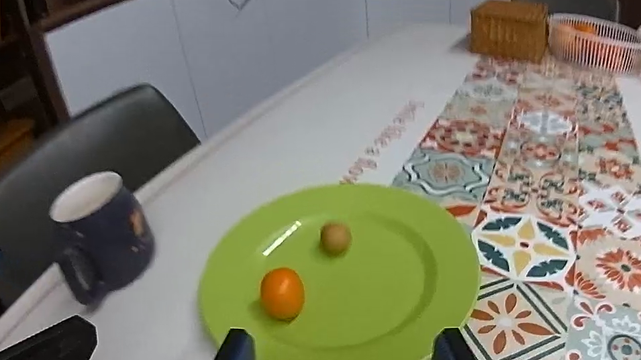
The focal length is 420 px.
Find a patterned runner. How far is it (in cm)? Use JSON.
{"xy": [529, 156], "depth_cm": 46.1}
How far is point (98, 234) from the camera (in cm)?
31.5
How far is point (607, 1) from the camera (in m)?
0.960
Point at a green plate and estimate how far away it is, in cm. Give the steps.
Position in the image: (380, 302)
Endpoints: (200, 287), (477, 287)
Apparent size = 477 - 200 = 277 px
True size: about 21.4 cm
Distance from the camera = focal length * true size / apparent size = 420 * 21.4 / 277 = 32.4 cm
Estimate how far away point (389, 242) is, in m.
0.358
